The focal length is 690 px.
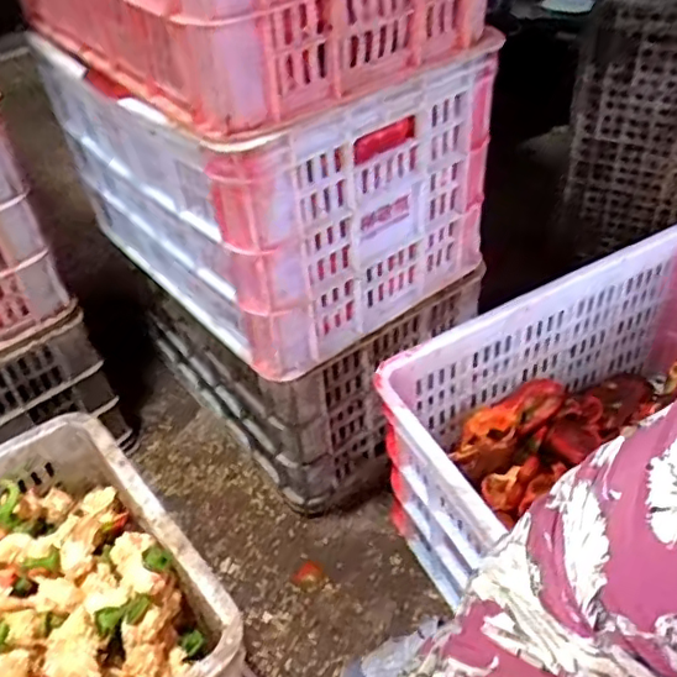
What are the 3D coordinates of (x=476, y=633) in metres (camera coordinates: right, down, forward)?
(0.061, 0.131, 0.307)

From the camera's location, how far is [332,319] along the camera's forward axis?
790 mm

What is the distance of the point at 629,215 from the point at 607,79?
0.251 m

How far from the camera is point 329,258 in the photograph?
719mm

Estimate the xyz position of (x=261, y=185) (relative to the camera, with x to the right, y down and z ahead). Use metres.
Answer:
(-0.069, -0.137, 0.620)

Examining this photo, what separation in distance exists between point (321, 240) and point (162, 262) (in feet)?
0.957

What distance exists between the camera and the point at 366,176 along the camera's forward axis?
69.5 centimetres

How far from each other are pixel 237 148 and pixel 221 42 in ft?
0.269

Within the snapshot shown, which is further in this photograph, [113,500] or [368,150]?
[113,500]

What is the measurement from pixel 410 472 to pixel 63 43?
2.040 feet

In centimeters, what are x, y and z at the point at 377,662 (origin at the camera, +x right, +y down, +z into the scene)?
(2.1, 17.4, 37.0)

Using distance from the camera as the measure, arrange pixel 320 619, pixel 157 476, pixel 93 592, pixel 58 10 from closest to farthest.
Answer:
pixel 93 592, pixel 58 10, pixel 320 619, pixel 157 476

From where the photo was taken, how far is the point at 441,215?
0.817 meters

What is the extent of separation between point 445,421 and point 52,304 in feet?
1.733

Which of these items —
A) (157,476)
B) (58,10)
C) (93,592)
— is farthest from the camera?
(157,476)

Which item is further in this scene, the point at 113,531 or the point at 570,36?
the point at 570,36

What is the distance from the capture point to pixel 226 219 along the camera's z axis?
0.652 meters

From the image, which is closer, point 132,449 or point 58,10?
point 58,10

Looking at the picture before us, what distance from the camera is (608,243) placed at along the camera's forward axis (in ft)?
4.120

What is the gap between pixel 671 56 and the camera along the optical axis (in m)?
1.015

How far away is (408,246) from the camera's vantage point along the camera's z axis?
79.8cm

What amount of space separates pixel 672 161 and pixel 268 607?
2.950 ft

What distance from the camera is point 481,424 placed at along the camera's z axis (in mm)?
872
